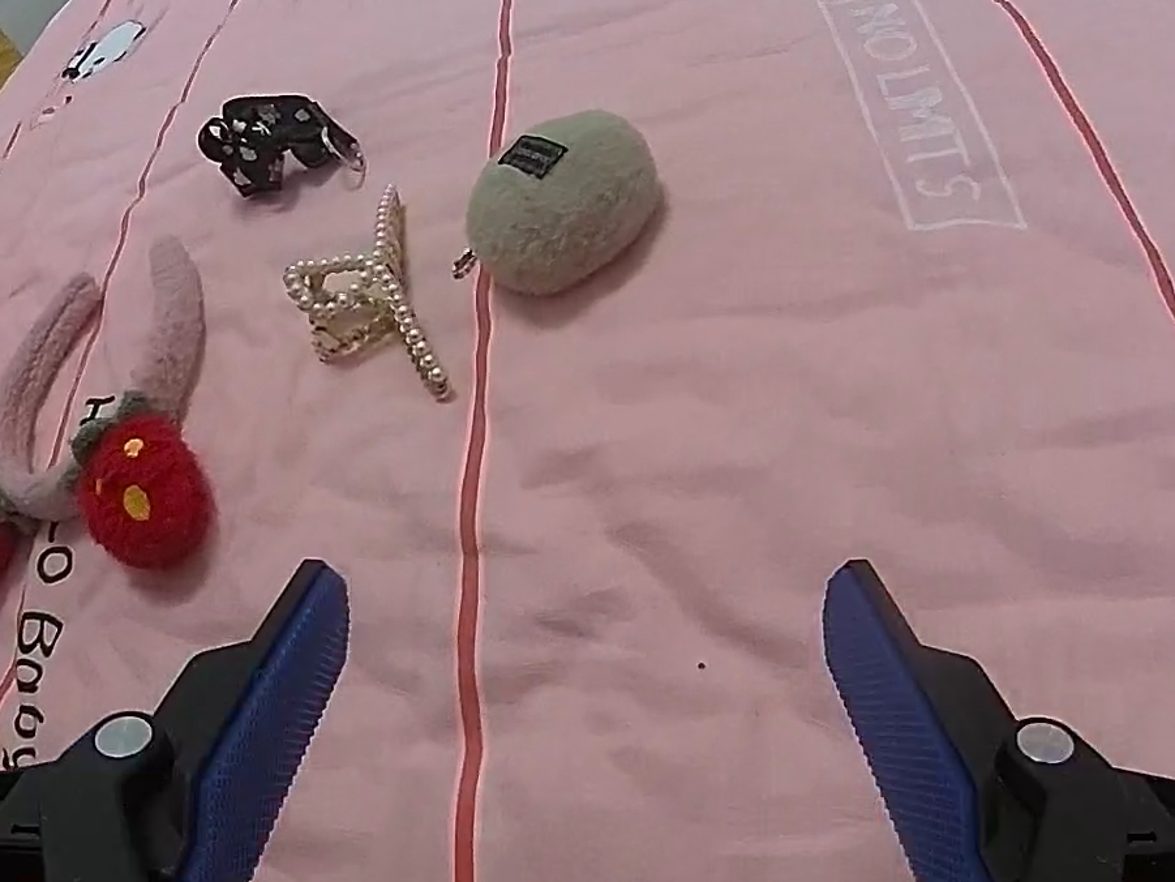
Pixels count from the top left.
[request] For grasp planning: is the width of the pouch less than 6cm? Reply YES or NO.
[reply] NO.
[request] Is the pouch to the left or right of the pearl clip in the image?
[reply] right
